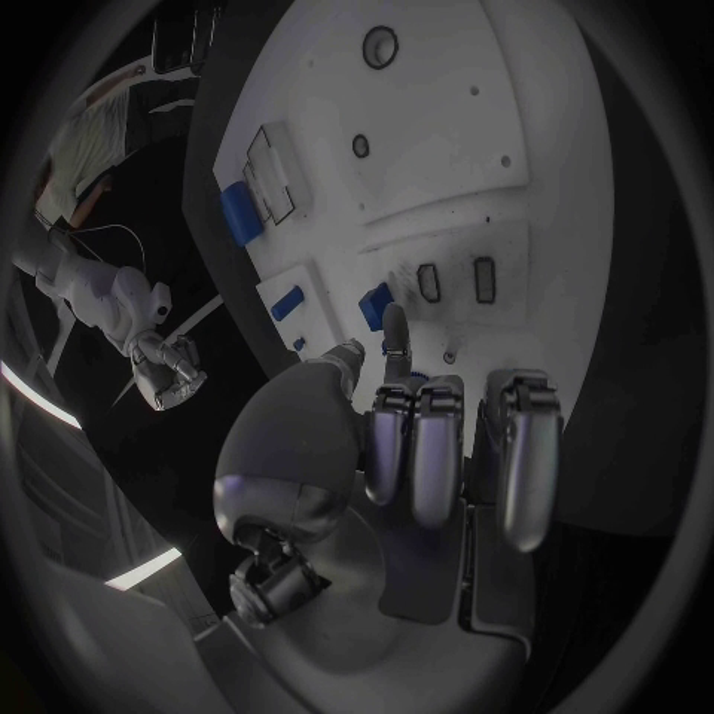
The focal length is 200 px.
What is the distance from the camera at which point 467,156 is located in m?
0.073

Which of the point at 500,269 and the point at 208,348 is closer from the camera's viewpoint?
the point at 500,269

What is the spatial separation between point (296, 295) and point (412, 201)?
15.2 cm

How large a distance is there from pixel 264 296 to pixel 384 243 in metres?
0.227

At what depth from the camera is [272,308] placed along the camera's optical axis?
0.204 m

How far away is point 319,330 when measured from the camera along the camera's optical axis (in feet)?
0.809

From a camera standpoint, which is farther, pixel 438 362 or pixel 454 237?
pixel 438 362

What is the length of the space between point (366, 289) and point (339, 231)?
0.047 metres

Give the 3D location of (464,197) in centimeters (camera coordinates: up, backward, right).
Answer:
(7.2, -9.1, 5.8)

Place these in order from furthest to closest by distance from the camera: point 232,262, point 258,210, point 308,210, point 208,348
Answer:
point 208,348, point 232,262, point 258,210, point 308,210

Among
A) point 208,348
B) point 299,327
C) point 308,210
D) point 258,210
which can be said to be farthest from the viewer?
point 208,348

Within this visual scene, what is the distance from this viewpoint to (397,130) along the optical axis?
0.084 meters

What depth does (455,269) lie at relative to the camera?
11.2cm

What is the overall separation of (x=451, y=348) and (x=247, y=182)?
0.244 meters

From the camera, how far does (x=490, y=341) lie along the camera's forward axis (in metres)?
0.130

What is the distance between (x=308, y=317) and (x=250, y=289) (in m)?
0.214

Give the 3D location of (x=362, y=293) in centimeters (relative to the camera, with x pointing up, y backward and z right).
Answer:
(4.8, -18.6, 0.2)

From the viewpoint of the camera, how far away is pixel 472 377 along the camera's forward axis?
0.158 metres

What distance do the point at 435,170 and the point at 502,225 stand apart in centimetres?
4.2

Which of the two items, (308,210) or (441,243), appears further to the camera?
(308,210)

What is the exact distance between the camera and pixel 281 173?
134mm

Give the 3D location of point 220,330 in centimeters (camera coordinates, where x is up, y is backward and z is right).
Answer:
(16.9, -136.6, -107.7)

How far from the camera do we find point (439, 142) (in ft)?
0.250
